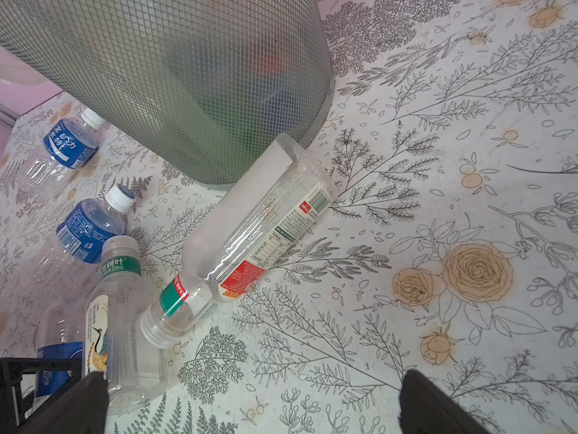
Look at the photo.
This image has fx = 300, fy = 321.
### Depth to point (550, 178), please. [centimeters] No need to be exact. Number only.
23

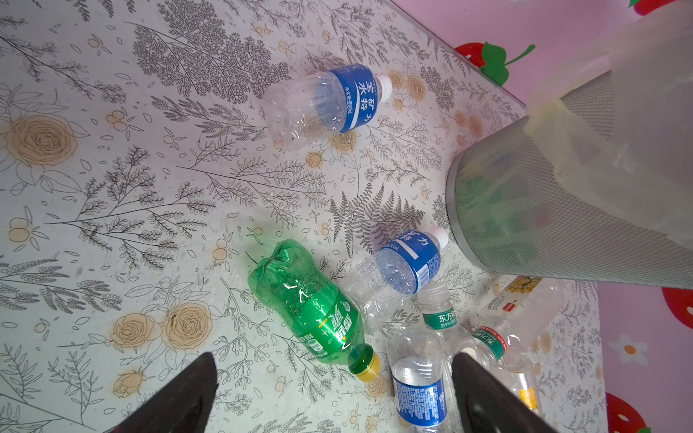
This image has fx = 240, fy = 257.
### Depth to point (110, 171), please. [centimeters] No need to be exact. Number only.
21

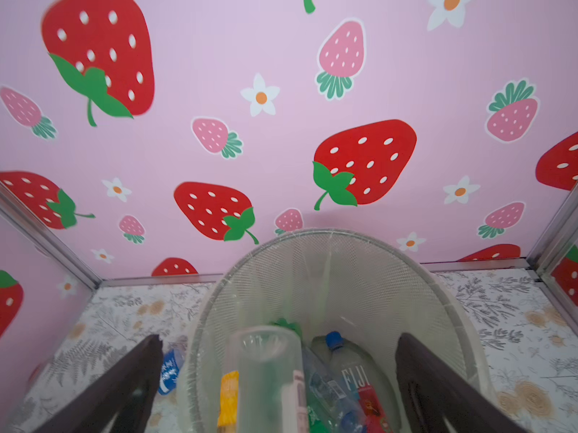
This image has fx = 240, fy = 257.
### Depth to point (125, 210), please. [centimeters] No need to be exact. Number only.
57

